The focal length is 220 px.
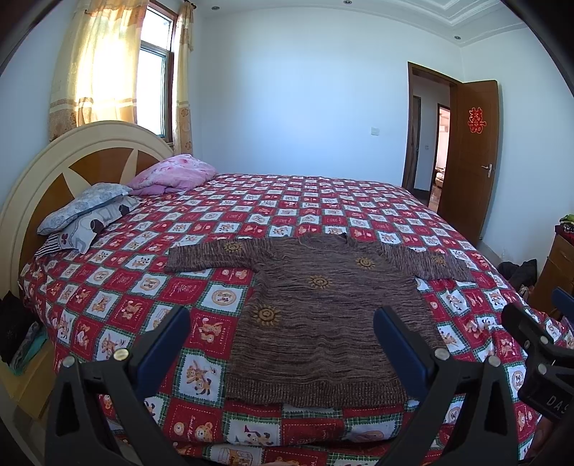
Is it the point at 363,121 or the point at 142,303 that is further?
the point at 363,121

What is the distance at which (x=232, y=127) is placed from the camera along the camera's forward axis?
2.184m

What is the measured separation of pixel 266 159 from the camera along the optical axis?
2334 mm

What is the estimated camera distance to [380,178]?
2.316 metres

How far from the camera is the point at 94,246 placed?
0.589 meters

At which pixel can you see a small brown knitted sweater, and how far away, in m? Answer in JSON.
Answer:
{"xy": [316, 308], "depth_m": 0.405}

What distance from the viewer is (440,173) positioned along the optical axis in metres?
3.554

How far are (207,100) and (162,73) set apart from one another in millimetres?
742

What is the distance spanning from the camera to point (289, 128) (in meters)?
2.167

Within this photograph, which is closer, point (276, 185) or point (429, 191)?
point (276, 185)

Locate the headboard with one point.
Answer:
(72,161)

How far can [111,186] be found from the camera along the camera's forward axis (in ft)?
2.659

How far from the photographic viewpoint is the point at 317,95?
6.456 feet

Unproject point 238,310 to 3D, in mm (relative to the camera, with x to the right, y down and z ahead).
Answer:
(-82, 127, 409)

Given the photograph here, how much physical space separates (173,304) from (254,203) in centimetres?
66.6

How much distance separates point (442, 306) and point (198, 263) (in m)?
0.599

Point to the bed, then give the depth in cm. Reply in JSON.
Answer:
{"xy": [305, 204], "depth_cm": 96.5}

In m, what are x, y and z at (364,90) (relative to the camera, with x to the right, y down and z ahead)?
(0.929, -1.718, 1.871)

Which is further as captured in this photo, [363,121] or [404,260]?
[363,121]

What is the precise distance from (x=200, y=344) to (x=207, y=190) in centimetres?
104.6
